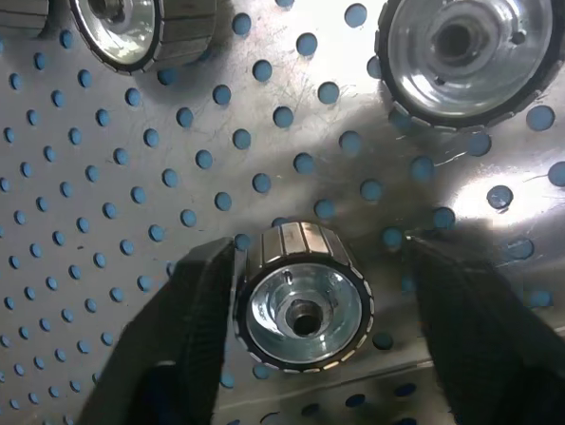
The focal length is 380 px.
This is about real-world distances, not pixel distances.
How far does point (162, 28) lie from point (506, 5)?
0.082 m

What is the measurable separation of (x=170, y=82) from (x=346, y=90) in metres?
0.059

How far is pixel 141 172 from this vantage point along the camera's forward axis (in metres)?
0.133

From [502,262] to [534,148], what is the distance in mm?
33

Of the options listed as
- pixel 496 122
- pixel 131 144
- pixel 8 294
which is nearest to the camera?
pixel 496 122

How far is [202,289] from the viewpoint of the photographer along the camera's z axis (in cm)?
7.8

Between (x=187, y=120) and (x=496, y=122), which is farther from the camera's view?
(x=187, y=120)

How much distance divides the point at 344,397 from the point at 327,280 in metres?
0.053

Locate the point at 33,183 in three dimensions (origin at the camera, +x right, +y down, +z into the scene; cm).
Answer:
(-10.4, -1.2, 15.1)

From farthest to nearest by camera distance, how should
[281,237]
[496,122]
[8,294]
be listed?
[8,294] > [281,237] > [496,122]

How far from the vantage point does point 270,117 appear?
115mm

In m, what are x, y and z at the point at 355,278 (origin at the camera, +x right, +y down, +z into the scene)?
(0.019, 0.017, 0.096)

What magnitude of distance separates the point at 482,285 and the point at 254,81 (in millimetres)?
84

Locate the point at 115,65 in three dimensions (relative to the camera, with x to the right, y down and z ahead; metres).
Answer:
(-0.048, -0.042, 0.106)

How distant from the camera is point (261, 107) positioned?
115 millimetres

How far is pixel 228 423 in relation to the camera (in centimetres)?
14.1

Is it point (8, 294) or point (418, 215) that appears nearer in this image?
point (418, 215)

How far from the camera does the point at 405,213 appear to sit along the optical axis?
0.362 ft

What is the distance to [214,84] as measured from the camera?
0.118 meters

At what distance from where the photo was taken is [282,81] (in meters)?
0.112

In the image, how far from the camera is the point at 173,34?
0.099 metres

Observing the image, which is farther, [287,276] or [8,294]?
[8,294]

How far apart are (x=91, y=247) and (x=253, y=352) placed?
0.087m
